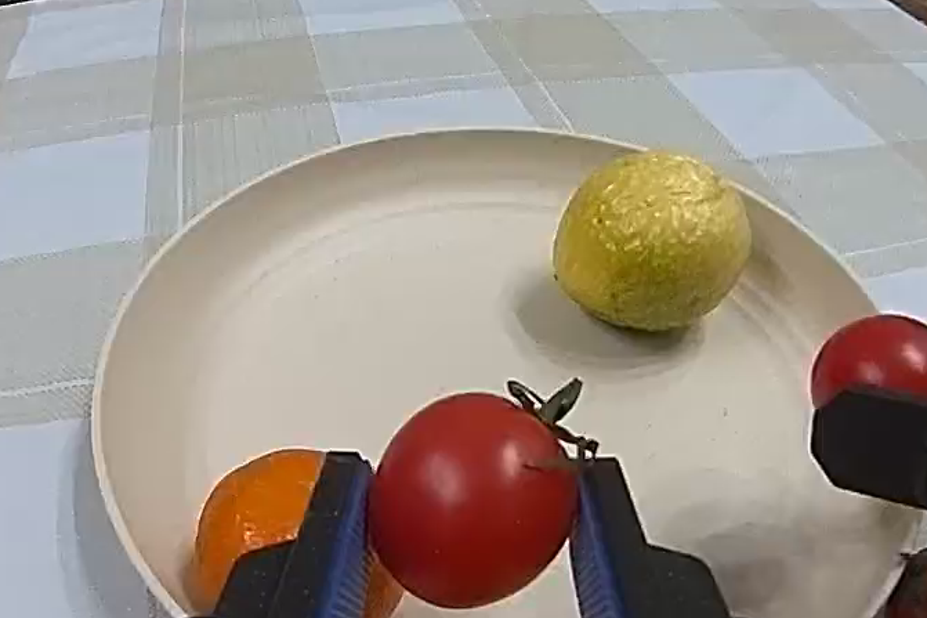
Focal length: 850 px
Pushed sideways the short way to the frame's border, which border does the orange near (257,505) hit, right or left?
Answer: left
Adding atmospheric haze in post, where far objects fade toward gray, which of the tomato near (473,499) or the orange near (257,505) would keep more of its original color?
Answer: the tomato
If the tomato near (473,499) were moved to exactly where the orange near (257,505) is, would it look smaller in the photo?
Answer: yes
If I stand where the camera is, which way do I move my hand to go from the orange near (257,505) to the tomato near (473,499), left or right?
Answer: right
